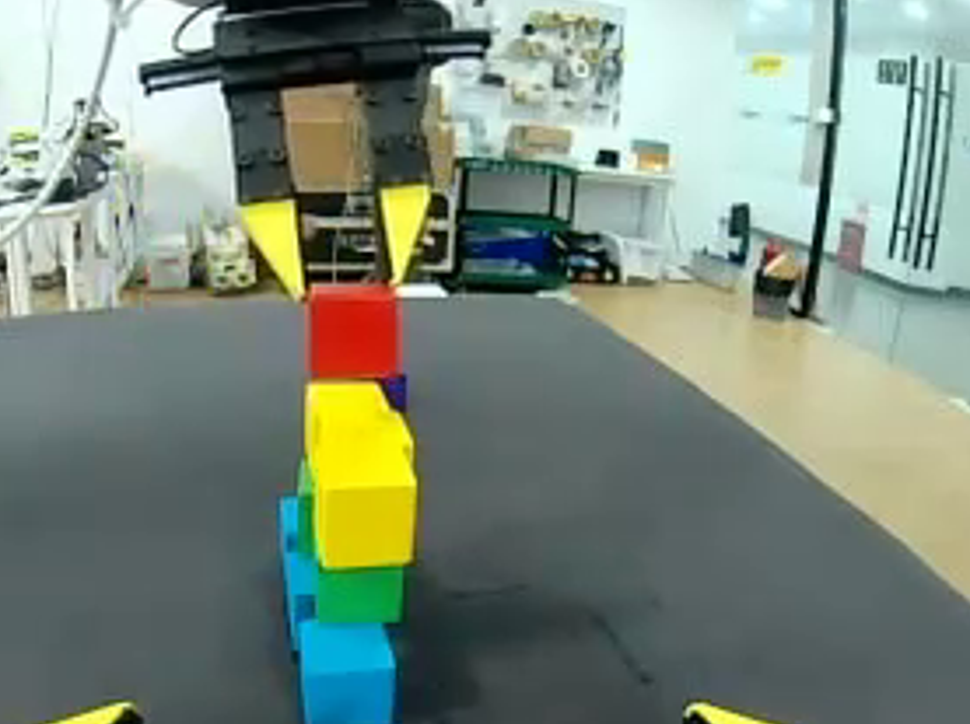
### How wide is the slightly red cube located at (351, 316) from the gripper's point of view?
Roughly 3.1 centimetres.

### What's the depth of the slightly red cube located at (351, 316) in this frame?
Estimated at 25.3 centimetres.

